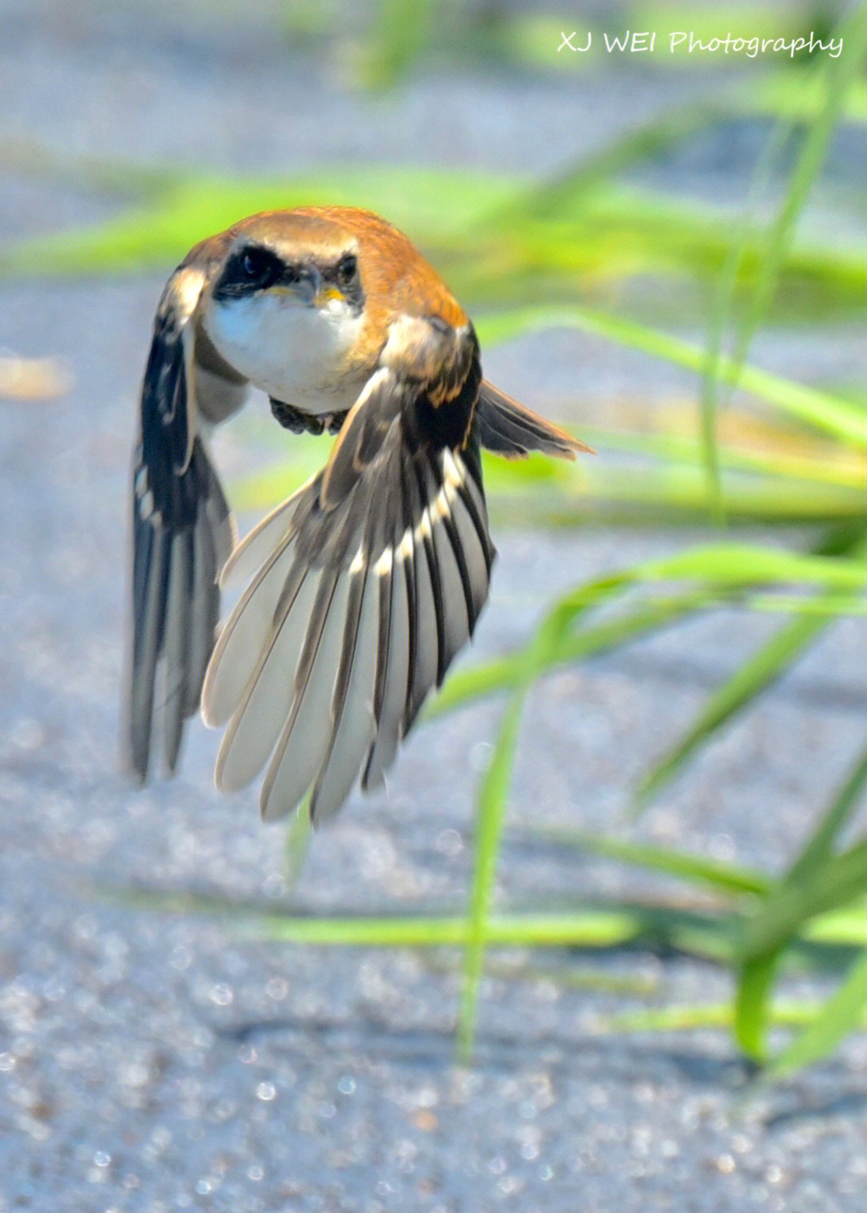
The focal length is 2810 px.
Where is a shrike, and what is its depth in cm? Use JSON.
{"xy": [341, 532], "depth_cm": 51.0}
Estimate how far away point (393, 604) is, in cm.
51.7
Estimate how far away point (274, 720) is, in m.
0.490
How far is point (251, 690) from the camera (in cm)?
49.4
